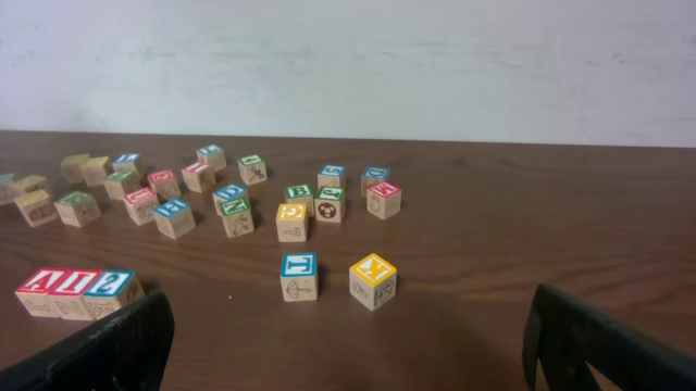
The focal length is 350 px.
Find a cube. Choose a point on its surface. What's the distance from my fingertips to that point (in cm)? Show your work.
Where the fingertips would meet: pixel (343, 323), depth ≈ 9.5 cm
Cube: pixel (373, 272), depth ≈ 30.0 cm
Ahead = object depth - fingertip depth = 30.0 - 9.5 = 20.5 cm
Right of the fingertips ≈ 2.5 cm
Down from the fingertips ≈ 3.2 cm
Straight-line distance = √(ahead² + right² + down²) = √(20.5² + 2.5² + 3.2²) = 20.9 cm
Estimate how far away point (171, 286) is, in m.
0.33
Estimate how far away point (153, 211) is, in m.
0.39
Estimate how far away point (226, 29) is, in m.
0.56
